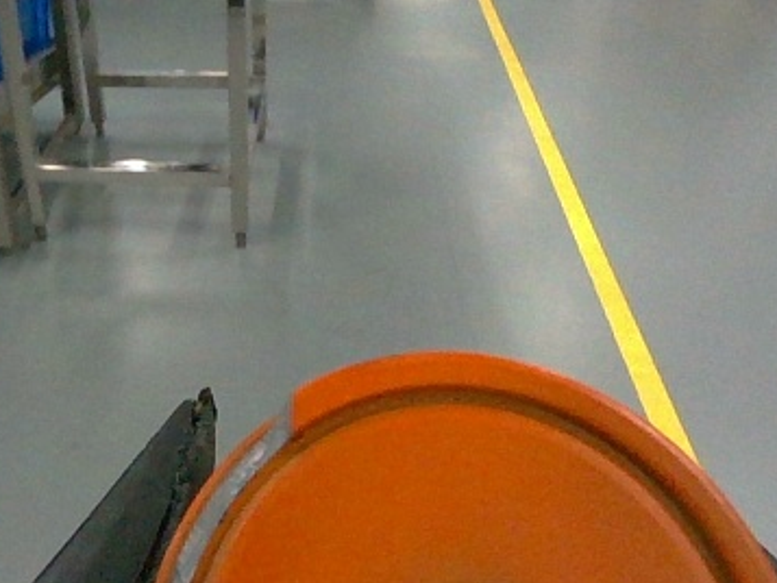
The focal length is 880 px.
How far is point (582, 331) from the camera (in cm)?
176.4
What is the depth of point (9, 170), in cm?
207.5
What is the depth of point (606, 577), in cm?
6.7
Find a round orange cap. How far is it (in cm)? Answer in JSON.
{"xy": [477, 553], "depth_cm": 6.3}
